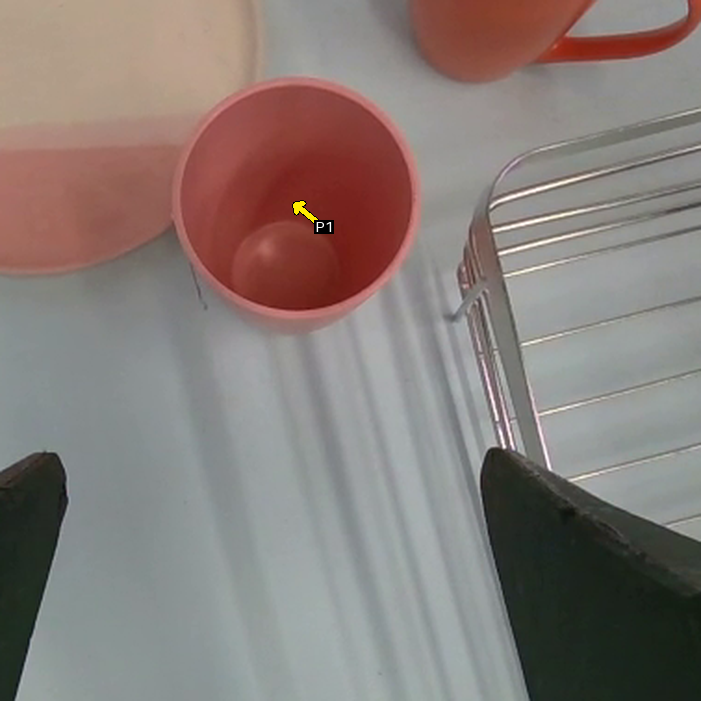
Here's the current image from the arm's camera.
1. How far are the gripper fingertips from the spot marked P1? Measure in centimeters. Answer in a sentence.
From the fingertips, the distance to the spot marked P1 comes to 19.1 cm.
